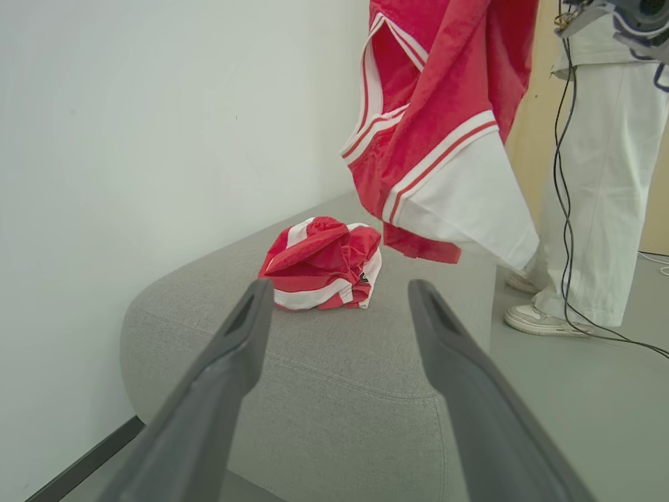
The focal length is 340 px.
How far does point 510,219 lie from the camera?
0.22 meters

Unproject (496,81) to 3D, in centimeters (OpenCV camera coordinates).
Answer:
(11.3, -11.9, 22.9)

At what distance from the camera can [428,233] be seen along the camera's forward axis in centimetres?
23.2

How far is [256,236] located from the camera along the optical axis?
750 mm

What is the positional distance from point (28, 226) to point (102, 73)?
230mm

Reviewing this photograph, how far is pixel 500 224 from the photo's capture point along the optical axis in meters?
0.22

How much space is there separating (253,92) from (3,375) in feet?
2.07

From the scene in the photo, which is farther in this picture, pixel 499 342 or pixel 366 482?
pixel 499 342

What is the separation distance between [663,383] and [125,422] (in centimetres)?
123.6

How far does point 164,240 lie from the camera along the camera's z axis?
0.63m

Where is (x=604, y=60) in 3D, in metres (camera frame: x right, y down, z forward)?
(0.591, -0.418, 0.689)

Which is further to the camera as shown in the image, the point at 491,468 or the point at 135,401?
the point at 135,401

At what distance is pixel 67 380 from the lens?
1.737 ft

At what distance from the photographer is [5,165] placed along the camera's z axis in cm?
40.2

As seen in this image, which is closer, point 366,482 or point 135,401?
point 366,482

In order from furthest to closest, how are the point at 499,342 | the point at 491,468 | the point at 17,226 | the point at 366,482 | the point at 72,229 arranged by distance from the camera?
1. the point at 499,342
2. the point at 72,229
3. the point at 17,226
4. the point at 366,482
5. the point at 491,468

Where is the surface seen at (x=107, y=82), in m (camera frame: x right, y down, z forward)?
(-0.320, -0.238, 0.475)

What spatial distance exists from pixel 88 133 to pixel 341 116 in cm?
76.9

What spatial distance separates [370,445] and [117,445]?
0.53 meters

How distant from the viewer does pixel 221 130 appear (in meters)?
0.67

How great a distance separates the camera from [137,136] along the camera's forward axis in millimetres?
534

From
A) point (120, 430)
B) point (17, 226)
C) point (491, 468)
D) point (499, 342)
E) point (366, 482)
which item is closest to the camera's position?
point (491, 468)

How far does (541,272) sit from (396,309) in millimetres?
773
